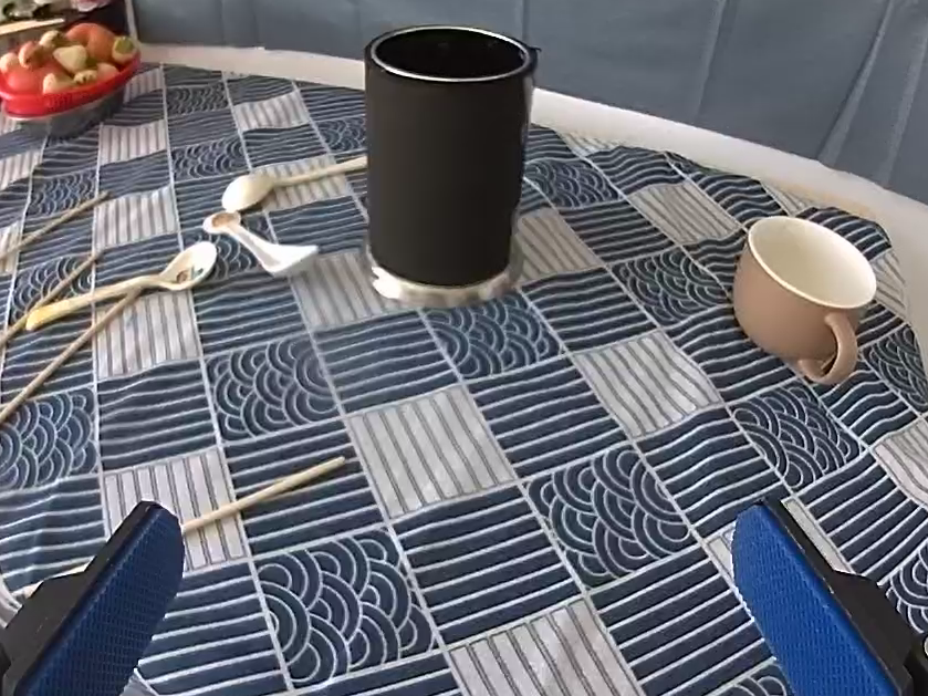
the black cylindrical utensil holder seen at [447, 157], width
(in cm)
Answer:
about 10.0 cm
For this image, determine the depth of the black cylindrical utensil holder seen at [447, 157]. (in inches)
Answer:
about 15.6 in
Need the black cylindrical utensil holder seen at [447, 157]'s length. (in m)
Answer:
about 0.191 m
